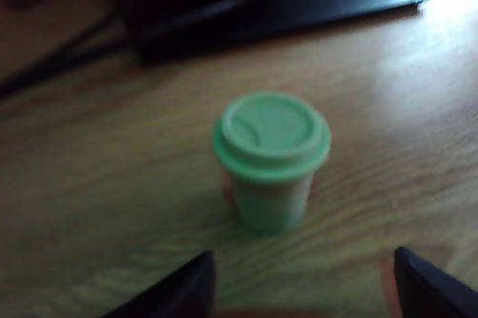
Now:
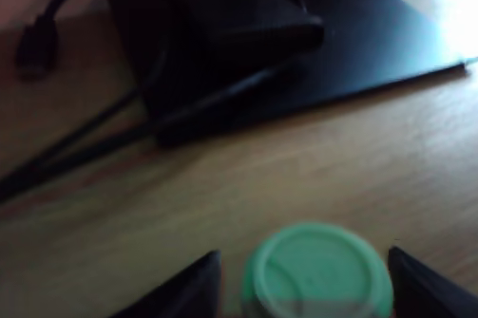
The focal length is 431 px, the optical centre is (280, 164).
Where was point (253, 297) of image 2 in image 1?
[220, 140]
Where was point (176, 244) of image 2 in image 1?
[157, 137]
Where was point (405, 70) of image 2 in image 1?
[363, 6]
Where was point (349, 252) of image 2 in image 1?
[297, 112]
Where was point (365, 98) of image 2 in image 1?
[327, 29]
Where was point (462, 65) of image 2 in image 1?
[414, 3]
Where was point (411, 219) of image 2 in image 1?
[359, 121]
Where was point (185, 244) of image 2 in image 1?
[166, 137]
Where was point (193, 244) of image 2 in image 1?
[172, 137]
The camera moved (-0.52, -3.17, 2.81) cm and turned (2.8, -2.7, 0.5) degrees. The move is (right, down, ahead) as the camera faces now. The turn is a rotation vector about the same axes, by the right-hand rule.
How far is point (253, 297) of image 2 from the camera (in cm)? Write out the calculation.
Match in image 1: (220, 140)
Lens distortion: small
Corrected for the turn = (220, 140) rotated by (-2.8, 2.7, -0.5) degrees = (241, 162)
Shift in y = 162 - 297 = -135 px
Pixels from centre = 162 - 164 = -2 px
Depth = (focal length × move down - pixels from centre × move ahead) / shift = (431 × (-3.17) - (-2) × 2.81) / (-135) = (-1366.27 - (-5.62)) / (-135) = -1360.65 / (-135) = 10.1 cm
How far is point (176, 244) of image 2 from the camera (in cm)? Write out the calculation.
Match in image 1: (157, 137)
Lens distortion: small
Corrected for the turn = (157, 137) rotated by (-2.8, 2.7, -0.5) degrees = (179, 159)
Shift in y = 159 - 244 = -85 px
Pixels from centre = 159 - 164 = -5 px
Depth = (focal length × move down - pixels from centre × move ahead) / shift = (431 × (-3.17) - (-5) × 2.81) / (-85) = (-1366.27 - (-14.05)) / (-85) = -1352.22 / (-85) = 15.9 cm
